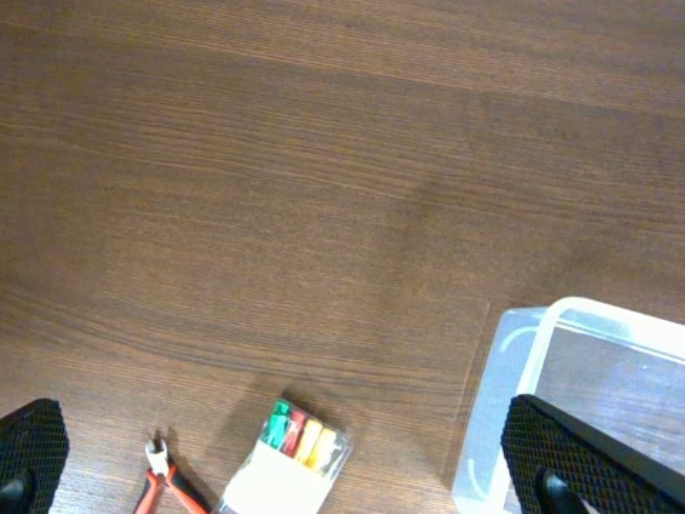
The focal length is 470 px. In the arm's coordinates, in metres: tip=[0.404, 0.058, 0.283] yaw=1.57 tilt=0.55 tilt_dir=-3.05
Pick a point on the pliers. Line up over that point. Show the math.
Pliers: pixel (164, 476)
Where the gripper would land: (305, 331)
Error right in the image ≈ -0.113 m
Error up in the image ≈ -0.117 m
Image right, in the arm's axes = (cos(yaw), sin(yaw)) = (cos(1.57), sin(1.57)) = (0.001, 1.000)
Image up, in the arm's axes = (-sin(yaw), cos(yaw)) = (-1.000, 0.001)
Move = error right · image right + error up · image up = -0.113 · (0.001, 1.000) + (-0.117) · (-1.000, 0.001) = (0.117, -0.113) m
Target = tip + move = (0.404, 0.058) + (0.117, -0.113) = (0.521, -0.055) m
Length of the move = √(0.117² + (-0.113)²) = 0.163 m
Already lined up (within 0.02 m)? 0.163 ≥ 0.02, so no
